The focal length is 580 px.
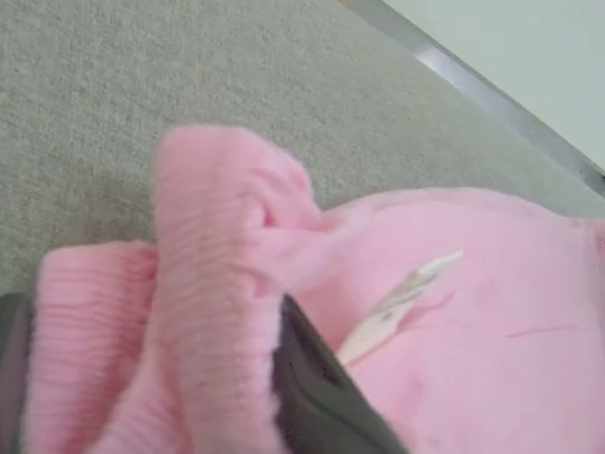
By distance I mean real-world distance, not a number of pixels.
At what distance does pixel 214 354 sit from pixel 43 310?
0.107 feet

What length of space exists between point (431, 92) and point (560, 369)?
0.423ft

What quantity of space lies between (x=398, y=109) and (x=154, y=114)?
130 mm

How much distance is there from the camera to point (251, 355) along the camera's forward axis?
0.298 ft

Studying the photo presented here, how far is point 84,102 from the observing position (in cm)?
12.9

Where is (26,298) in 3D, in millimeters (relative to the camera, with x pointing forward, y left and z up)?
(95, 48, -12)

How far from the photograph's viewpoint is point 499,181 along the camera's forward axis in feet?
0.94

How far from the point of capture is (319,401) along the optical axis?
0.09 m

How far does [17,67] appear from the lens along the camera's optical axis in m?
0.12

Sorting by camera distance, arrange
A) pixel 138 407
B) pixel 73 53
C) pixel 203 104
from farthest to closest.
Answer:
pixel 203 104 → pixel 73 53 → pixel 138 407

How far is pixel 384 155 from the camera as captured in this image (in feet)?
0.74

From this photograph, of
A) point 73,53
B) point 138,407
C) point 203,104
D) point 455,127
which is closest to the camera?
point 138,407

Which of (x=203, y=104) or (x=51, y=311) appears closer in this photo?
(x=51, y=311)

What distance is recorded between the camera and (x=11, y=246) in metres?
0.10

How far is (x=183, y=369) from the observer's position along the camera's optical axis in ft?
0.30

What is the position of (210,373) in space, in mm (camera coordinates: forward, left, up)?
(90, 14, -23)

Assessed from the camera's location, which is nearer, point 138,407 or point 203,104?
point 138,407

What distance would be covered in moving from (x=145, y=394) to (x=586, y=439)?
16.3 centimetres

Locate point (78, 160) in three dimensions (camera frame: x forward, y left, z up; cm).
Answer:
(12.0, 4.8, 1.5)

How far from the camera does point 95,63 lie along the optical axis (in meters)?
0.14

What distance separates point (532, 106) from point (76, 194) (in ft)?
4.23

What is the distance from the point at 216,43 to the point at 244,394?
12.3cm
